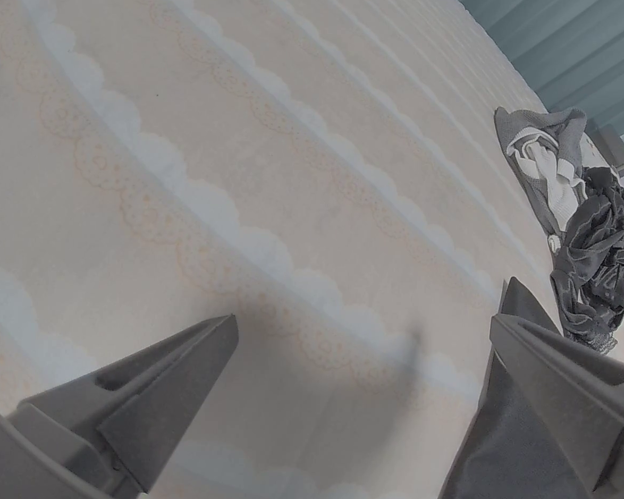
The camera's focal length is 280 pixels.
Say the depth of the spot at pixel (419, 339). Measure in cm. 14.0
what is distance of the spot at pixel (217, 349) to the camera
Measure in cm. 8.9
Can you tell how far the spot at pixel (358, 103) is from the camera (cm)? 16.7
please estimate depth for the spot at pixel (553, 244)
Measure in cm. 27.5
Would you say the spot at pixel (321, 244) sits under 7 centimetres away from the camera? No.
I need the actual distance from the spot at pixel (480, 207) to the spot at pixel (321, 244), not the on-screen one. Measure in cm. 16.4
